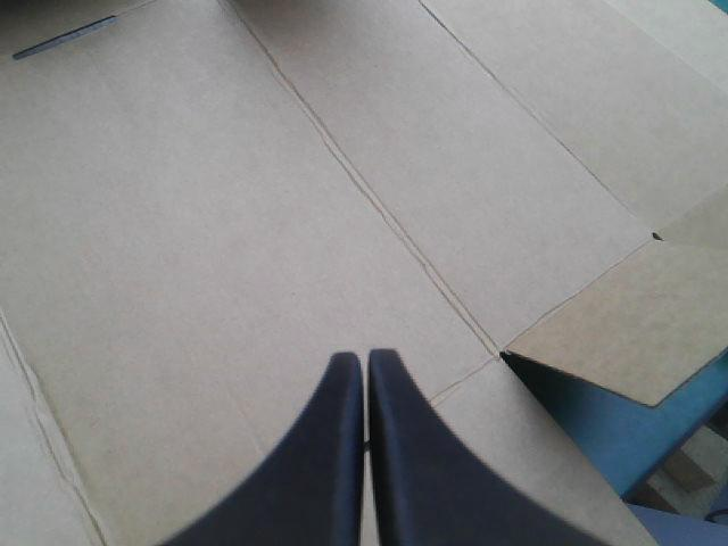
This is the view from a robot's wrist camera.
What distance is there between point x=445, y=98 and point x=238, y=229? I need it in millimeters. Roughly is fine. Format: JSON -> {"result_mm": 169}
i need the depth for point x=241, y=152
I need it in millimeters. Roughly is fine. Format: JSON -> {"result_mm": 325}
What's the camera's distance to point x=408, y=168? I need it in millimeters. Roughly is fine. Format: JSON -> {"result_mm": 337}
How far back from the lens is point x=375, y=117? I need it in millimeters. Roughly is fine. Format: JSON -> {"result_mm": 356}
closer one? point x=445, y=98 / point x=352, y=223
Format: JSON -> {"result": "point x=352, y=223"}
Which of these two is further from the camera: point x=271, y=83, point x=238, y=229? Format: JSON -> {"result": "point x=271, y=83"}
